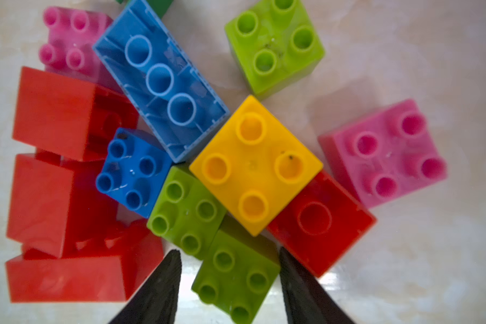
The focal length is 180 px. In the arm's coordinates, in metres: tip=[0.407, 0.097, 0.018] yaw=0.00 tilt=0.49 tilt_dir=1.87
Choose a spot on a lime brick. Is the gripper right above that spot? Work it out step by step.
Lime brick: pixel (274, 44)
Going straight down, the gripper lands at: (231, 259)
Gap right in the image ≈ 0.020 m
Gap up in the image ≈ 0.094 m
Image right, in the arm's axes = (cos(yaw), sin(yaw)) = (cos(0.00), sin(0.00)) = (1.000, 0.000)
Image up, in the arm's axes = (-sin(yaw), cos(yaw)) = (0.000, 1.000)
Move = gap right × image right + gap up × image up = 0.020 × (1.000, 0.000) + 0.094 × (0.000, 1.000) = (0.020, 0.094) m
Goal = tip + move = (0.407, 0.097) + (0.020, 0.094) = (0.427, 0.191) m
Distance to move = √(0.020² + 0.094²) = 0.096 m
Lined up (within 0.02 m)? 0.096 ≥ 0.02, so no
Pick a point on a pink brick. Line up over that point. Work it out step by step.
Pink brick: pixel (384, 151)
Going straight down, the gripper lands at: (231, 259)
Gap right in the image ≈ 0.063 m
Gap up in the image ≈ 0.053 m
Image right, in the arm's axes = (cos(yaw), sin(yaw)) = (cos(0.00), sin(0.00)) = (1.000, 0.000)
Image up, in the arm's axes = (-sin(yaw), cos(yaw)) = (0.000, 1.000)
Move = gap right × image right + gap up × image up = 0.063 × (1.000, 0.000) + 0.053 × (0.000, 1.000) = (0.063, 0.053) m
Goal = tip + move = (0.407, 0.097) + (0.063, 0.053) = (0.470, 0.150) m
Distance to move = √(0.063² + 0.053²) = 0.082 m
Lined up already (within 0.02 m)? 0.082 ≥ 0.02, so no
